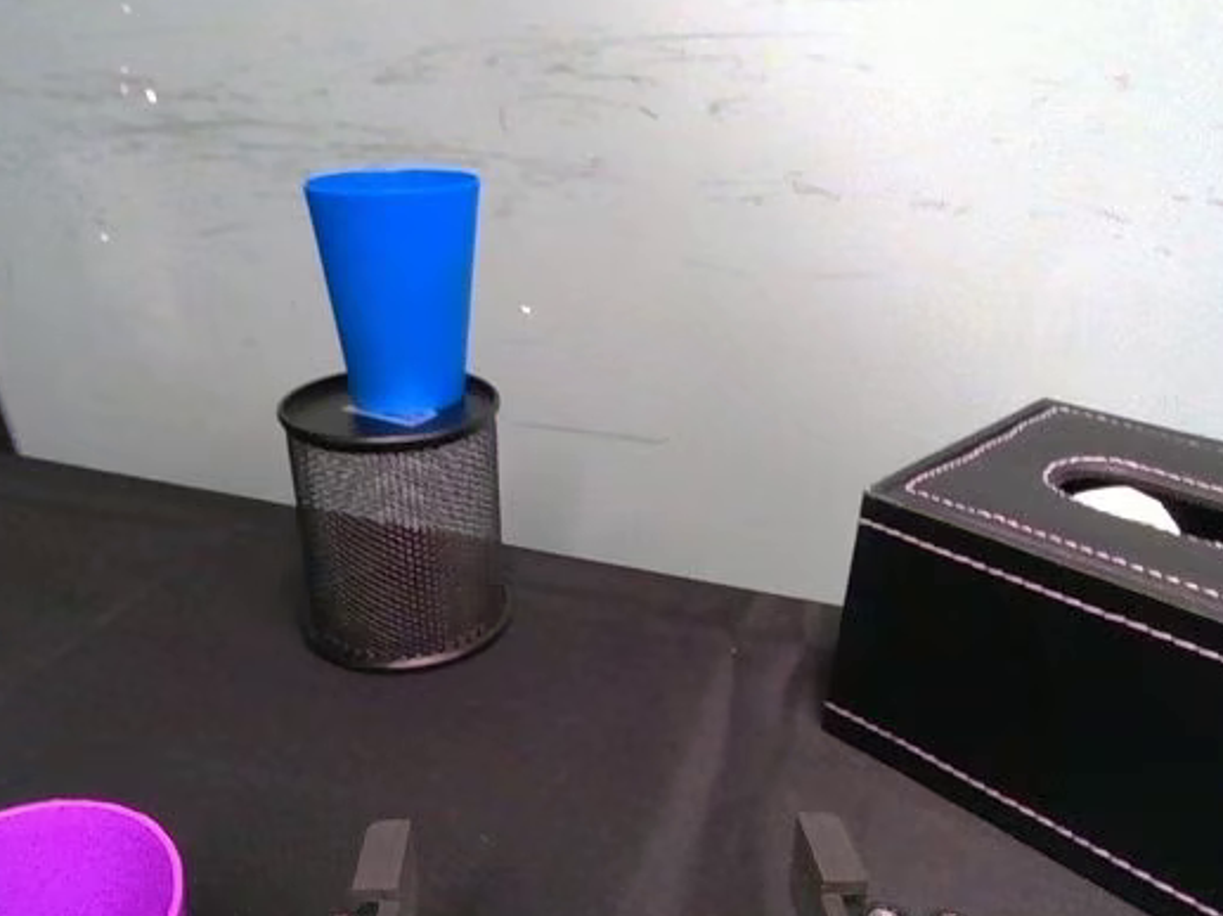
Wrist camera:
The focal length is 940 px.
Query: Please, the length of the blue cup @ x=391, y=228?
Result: The span of the blue cup @ x=391, y=228 along its longest direction is 3.8 in.
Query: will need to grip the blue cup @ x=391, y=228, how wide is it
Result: The breadth of the blue cup @ x=391, y=228 is about 2.0 in.
